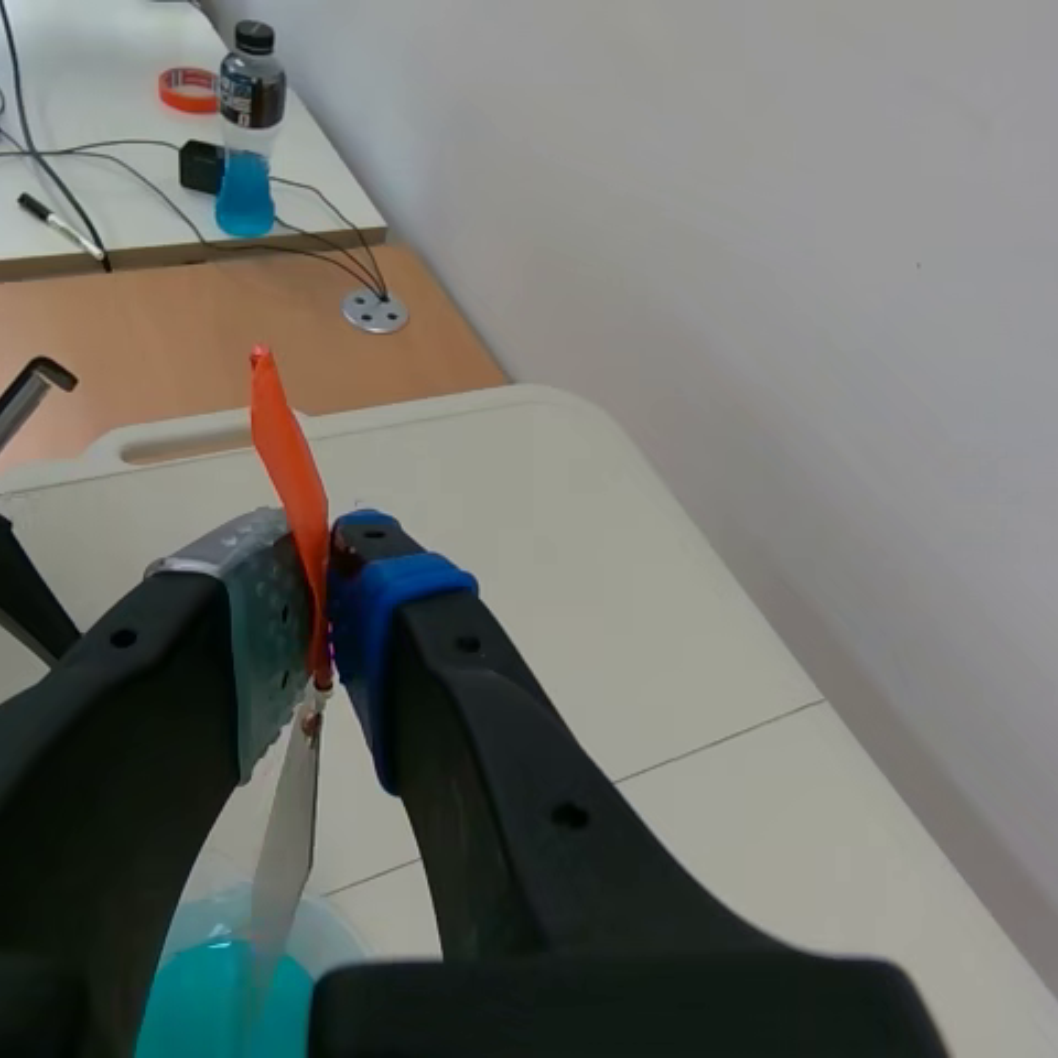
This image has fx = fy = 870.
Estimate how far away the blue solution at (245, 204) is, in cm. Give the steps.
True size ≈ 9.0 cm
Endpoints: (245, 153), (245, 236)
Size in the image = 236 - 153 = 83 px
Depth = focal length * true size / size in the image = 870 * 9.0 / 83 = 94.3 cm
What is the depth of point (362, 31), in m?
1.048
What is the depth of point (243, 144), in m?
0.930
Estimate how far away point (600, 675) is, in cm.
45.6
